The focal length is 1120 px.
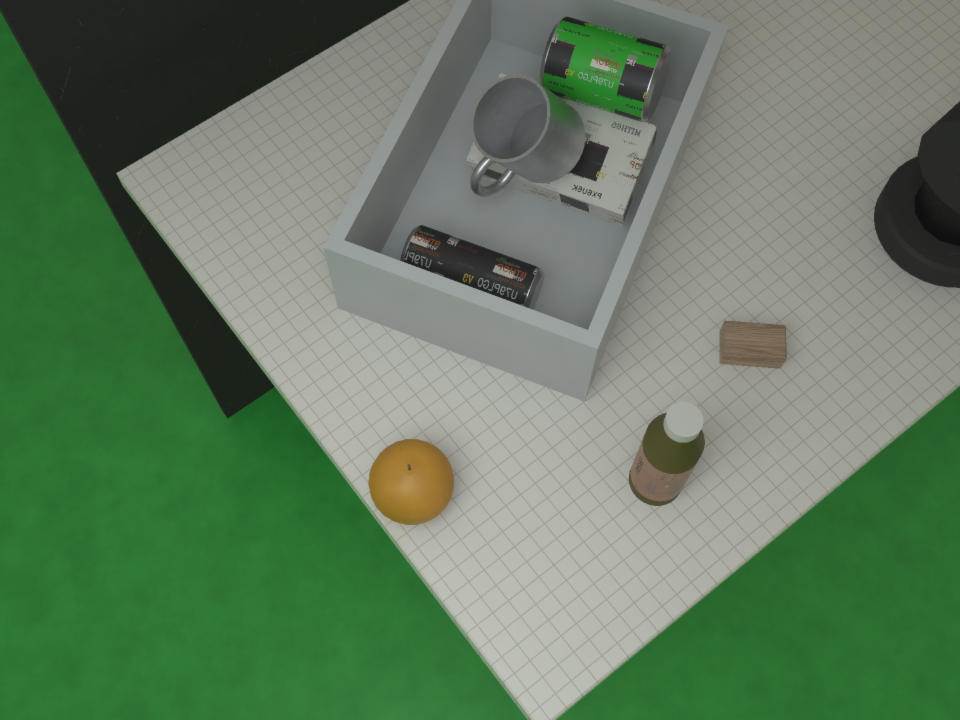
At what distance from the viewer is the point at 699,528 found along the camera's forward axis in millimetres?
1016

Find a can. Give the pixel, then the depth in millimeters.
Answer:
(605, 68), 1040 millimeters

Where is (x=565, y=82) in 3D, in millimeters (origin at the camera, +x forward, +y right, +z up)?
(1060, 81, 263)

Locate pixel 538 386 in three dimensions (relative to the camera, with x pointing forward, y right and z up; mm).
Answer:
(1073, 56, -25)

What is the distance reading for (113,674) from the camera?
72.45 inches

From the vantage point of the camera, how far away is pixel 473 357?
1.08 meters

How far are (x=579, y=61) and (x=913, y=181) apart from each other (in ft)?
1.21

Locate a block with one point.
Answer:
(753, 344)

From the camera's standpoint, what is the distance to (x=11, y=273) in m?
2.15

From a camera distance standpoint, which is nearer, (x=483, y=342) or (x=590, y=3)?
(x=483, y=342)

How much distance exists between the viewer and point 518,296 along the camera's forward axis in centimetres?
105.6

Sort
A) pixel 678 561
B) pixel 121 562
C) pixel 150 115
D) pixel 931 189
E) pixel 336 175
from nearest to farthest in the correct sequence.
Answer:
pixel 678 561, pixel 931 189, pixel 336 175, pixel 150 115, pixel 121 562

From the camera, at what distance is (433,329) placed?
3.472ft

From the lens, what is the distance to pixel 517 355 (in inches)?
40.71

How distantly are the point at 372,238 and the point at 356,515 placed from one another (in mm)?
961

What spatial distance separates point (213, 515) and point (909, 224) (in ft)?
4.24

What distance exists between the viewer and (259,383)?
2.00 m

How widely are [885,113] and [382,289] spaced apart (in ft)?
1.94

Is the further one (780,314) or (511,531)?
(780,314)
